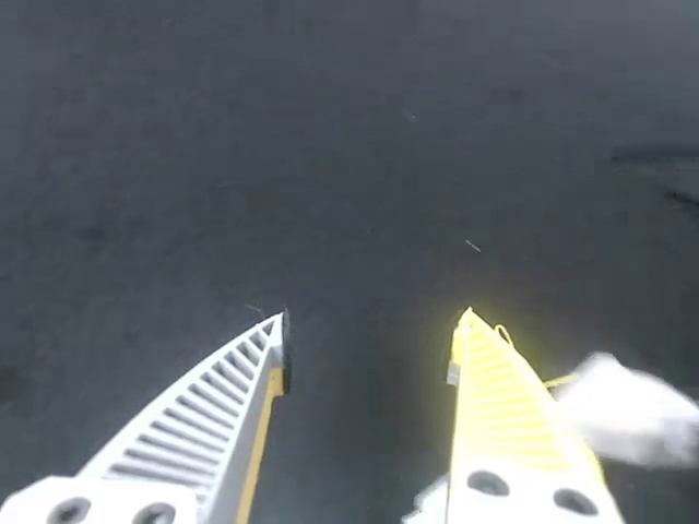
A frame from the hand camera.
Question: What's the front-to-back distance from the point at [656, 502] to the point at [620, 45], relative to the camera? Use a full sentence.
Answer: The distance from the camera to the point at [620, 45] minus the distance to the point at [656, 502] comes out to 15.4cm.

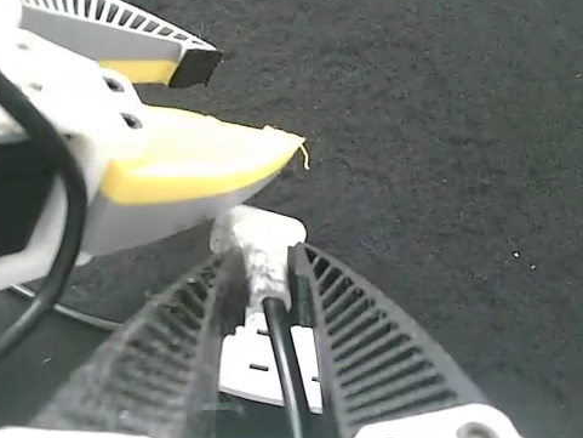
Question: What's the front-to-back distance from the point at [5, 185] to the point at [455, 316], relative to the camera? Use a full sentence.
Answer: The distance from the camera to the point at [455, 316] minus the distance to the point at [5, 185] comes out to 12.4cm.

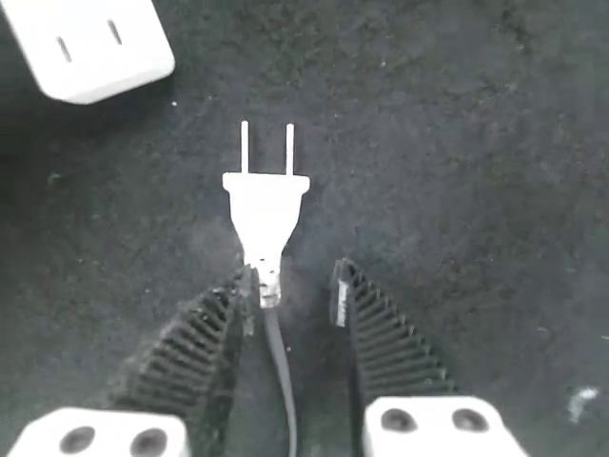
Question: What's the front-to-back distance from the point at [115, 129] to the point at [445, 346], relative to the camera? Use a full sentence.
Answer: The distance from the camera to the point at [445, 346] minus the distance to the point at [115, 129] comes out to 2.6cm.

